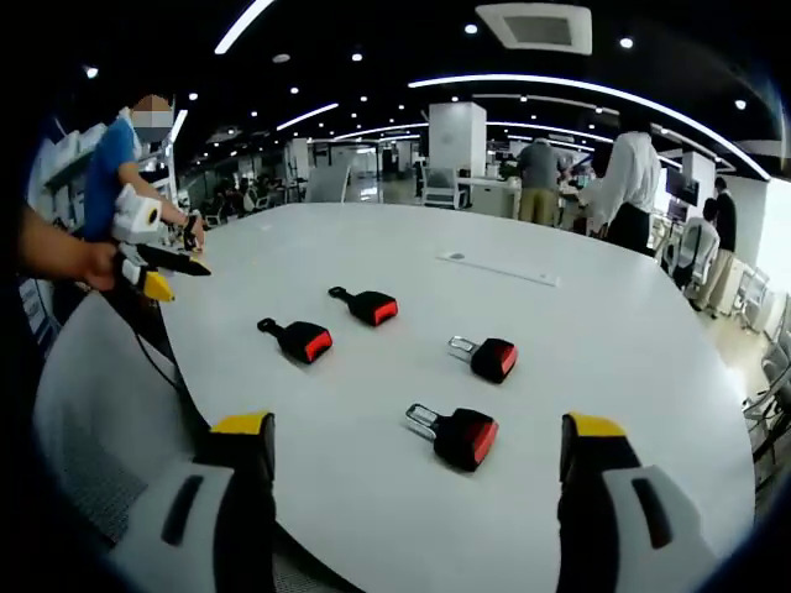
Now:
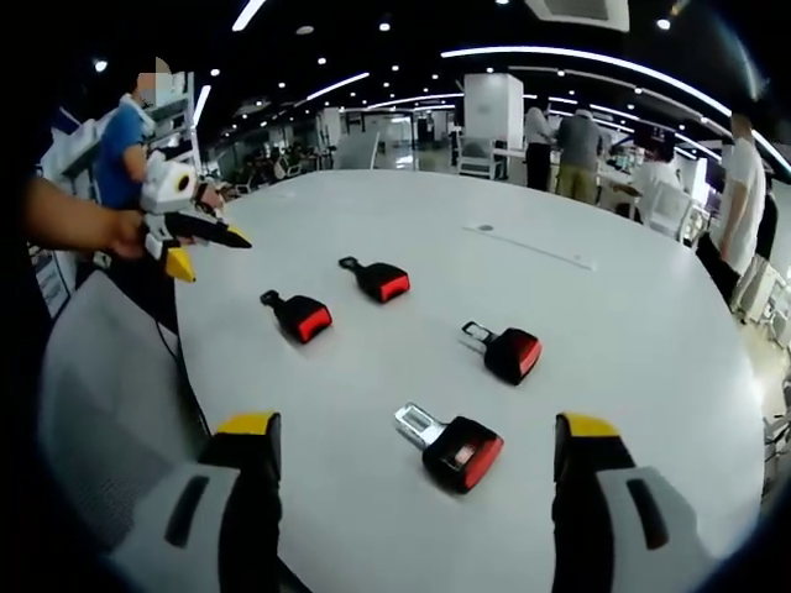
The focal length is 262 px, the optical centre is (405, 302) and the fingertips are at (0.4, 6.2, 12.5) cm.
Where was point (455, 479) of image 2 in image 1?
[462, 460]
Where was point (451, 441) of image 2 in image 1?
[455, 429]
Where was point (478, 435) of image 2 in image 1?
[478, 421]
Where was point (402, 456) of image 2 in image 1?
[413, 447]
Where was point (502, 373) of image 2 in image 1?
[486, 375]
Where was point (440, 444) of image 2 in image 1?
[446, 433]
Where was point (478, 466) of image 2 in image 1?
[481, 447]
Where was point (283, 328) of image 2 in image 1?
[285, 351]
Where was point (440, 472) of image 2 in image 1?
[448, 456]
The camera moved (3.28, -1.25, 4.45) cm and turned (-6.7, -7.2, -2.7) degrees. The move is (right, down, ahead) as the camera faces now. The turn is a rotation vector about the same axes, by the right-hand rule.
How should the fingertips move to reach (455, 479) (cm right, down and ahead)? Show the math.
Same point in image 1: (462, 460)
Lens distortion: too large to triangulate
Depth by eye ≈ 15.0 cm
Right of the camera ≈ 3.5 cm
Down from the camera ≈ 12.4 cm
Offset = (right, down, depth) − fingertips = (3.5, 12.4, 15.0) − (0.4, 6.2, 12.5) = (3.1, 6.2, 2.5) cm
Between the fingers? no
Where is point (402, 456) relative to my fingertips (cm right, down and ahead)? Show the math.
Same point in image 1: (413, 447)
Lens distortion: large, but it has little effect on this depth
Without the rotation = (413, 447) rotated by (6.7, 7.2, 2.7) degrees = (439, 411)
Disparity in y = 411 − 456 = -45 px
Pixels from centre = 411 − 302 = 109 px
Depth = (focal length × move down − pixels from centre × move ahead) ÷ disparity = (262 × (-1.25) − 109 × 4.45) ÷ (-45) = (-327.5 − 485.05) ÷ (-45) = -812.55 ÷ (-45) = 18.1 cm
Right of the camera ≈ -0.3 cm
Down from the camera ≈ 12.2 cm
Offset = (right, down, depth) − fingertips = (-0.3, 12.2, 18.1) − (0.4, 6.2, 12.5) = (-0.7, 6.0, 5.6) cm
Between the fingers? no
